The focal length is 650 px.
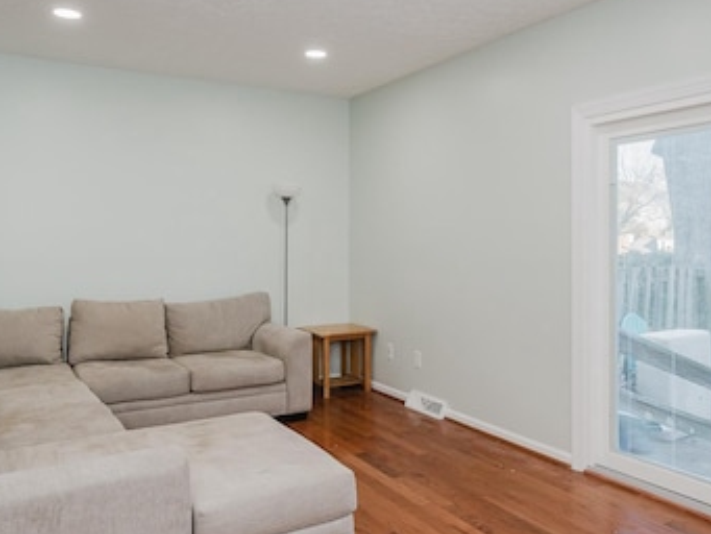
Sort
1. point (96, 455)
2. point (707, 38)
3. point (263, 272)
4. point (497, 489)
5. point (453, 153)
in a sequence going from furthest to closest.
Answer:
point (263, 272) > point (453, 153) > point (497, 489) > point (707, 38) > point (96, 455)

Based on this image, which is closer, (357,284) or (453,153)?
(453,153)

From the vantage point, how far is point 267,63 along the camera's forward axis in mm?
4861

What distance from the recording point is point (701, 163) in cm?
312

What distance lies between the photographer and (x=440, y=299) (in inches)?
191

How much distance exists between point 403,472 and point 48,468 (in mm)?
2121

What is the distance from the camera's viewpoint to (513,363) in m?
4.17

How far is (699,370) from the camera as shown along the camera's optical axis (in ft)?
10.4

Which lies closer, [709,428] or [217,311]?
[709,428]

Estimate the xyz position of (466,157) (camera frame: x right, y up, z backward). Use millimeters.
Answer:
(787, 775, -4539)

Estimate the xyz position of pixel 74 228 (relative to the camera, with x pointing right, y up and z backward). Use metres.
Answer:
(-2.07, 0.29, -5.03)

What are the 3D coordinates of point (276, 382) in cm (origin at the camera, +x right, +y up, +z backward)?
(-55, -82, -477)

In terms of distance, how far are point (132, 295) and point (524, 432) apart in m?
3.12

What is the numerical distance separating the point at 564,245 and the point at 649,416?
3.42ft

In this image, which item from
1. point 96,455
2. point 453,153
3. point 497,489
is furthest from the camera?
point 453,153

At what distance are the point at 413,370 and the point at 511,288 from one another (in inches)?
52.9

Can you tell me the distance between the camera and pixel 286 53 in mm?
4566

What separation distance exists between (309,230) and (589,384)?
3.02m

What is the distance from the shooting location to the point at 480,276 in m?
4.44

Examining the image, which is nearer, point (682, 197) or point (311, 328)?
point (682, 197)

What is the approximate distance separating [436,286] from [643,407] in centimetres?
182

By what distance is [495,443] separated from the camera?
423cm

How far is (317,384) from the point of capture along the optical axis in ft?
19.0
